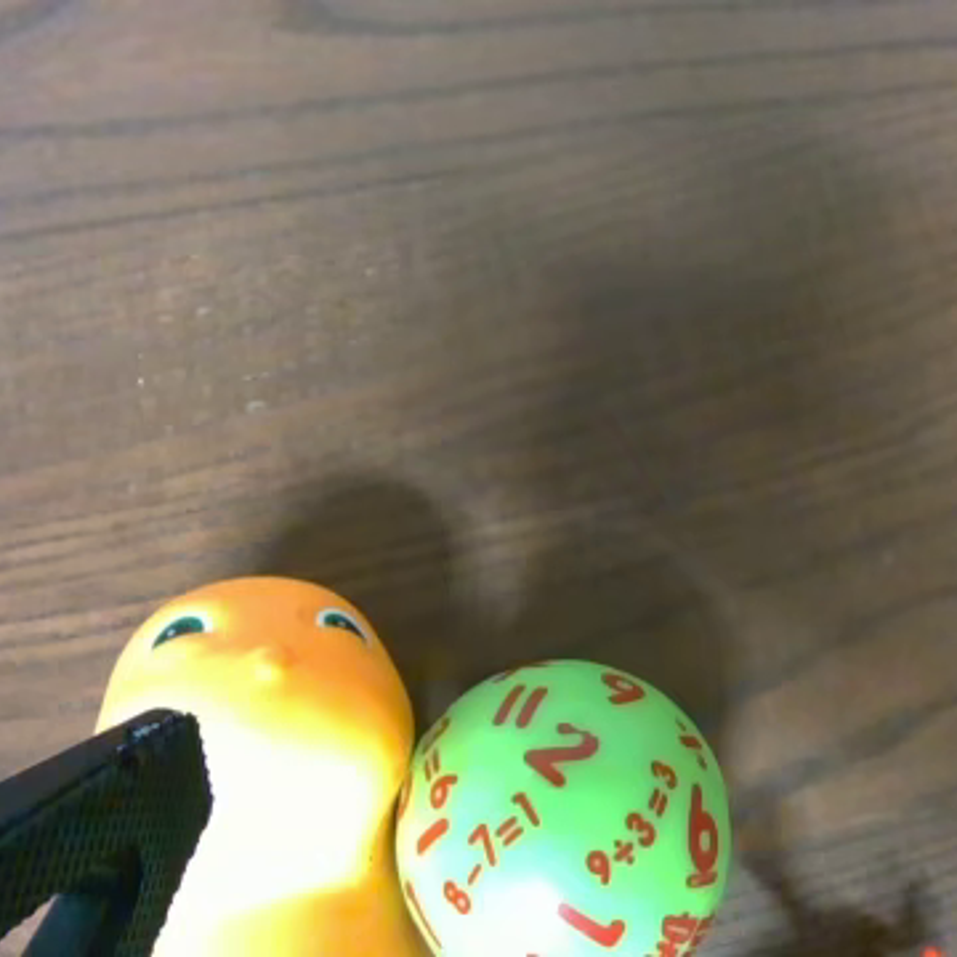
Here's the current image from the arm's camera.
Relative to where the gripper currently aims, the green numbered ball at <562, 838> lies 7 mm left and 44 mm down.
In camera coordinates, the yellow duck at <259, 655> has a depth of 156 mm.
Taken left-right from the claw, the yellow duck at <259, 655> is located 63 mm left.
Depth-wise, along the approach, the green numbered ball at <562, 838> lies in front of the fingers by 34 mm.
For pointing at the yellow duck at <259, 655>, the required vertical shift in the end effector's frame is down.
